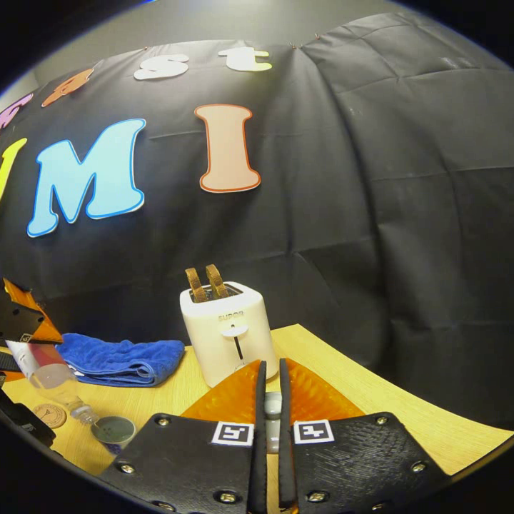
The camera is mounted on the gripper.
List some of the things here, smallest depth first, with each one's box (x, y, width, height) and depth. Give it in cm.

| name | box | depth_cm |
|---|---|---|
| white toaster | [179, 281, 99, 107] | 29.1 |
| blue towel | [58, 333, 126, 54] | 33.6 |
| colorful letter cutout | [194, 104, 67, 89] | 52.7 |

